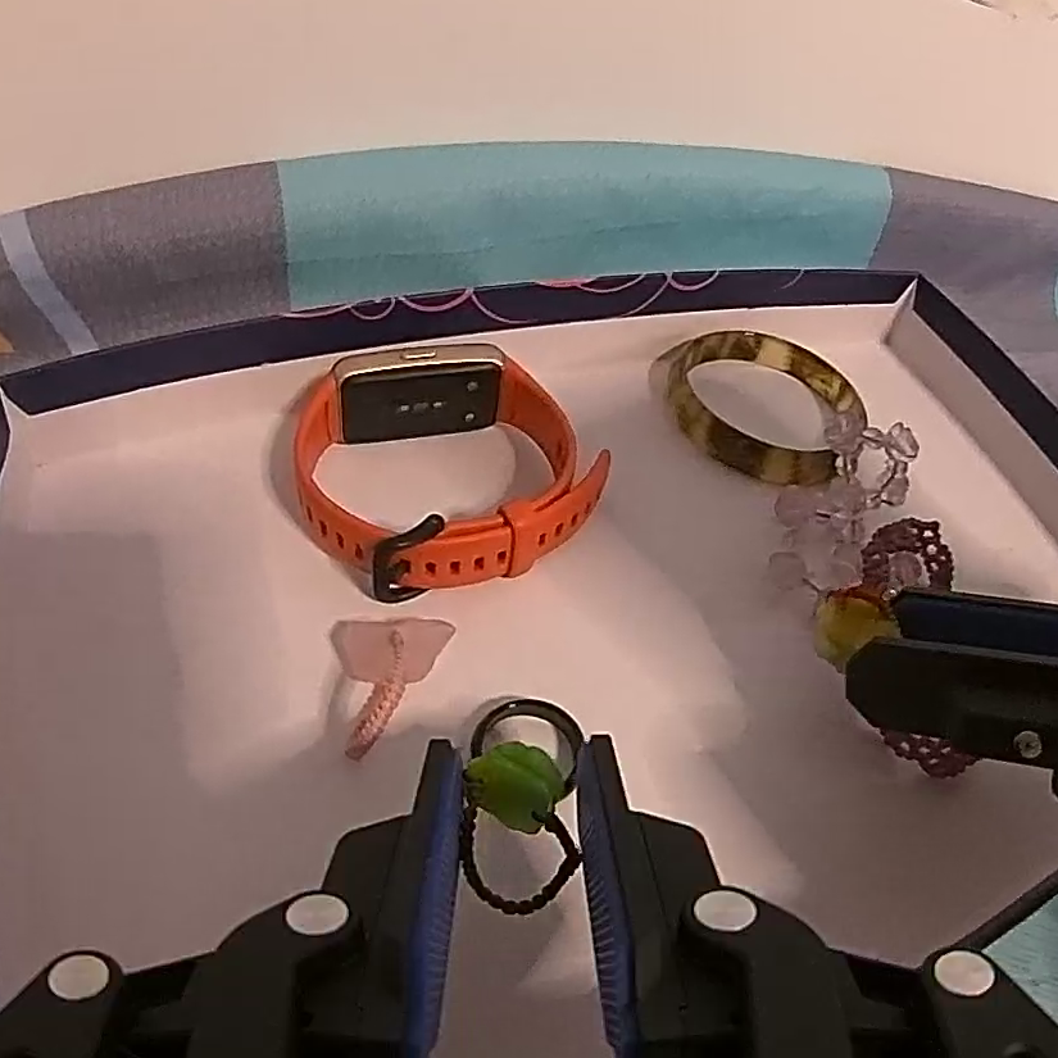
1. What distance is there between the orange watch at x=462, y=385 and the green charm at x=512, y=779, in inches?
Looks like 4.1 inches.
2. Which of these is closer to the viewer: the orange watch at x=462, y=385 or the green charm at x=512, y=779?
The closer one is the green charm.
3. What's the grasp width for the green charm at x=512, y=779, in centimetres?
I'd say 1.5 centimetres.
